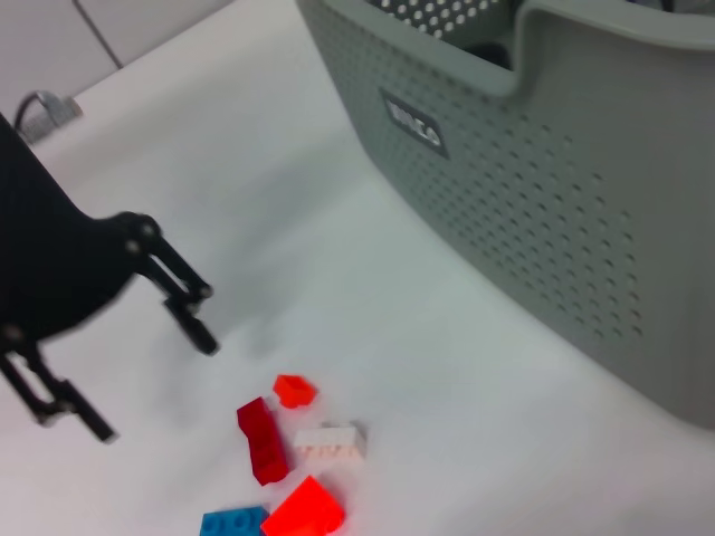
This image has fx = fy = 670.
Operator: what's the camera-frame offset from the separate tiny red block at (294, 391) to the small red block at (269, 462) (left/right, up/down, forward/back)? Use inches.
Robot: 0.4 in left / 1.2 in down / 0.8 in back
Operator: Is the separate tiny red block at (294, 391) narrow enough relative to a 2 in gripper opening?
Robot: Yes
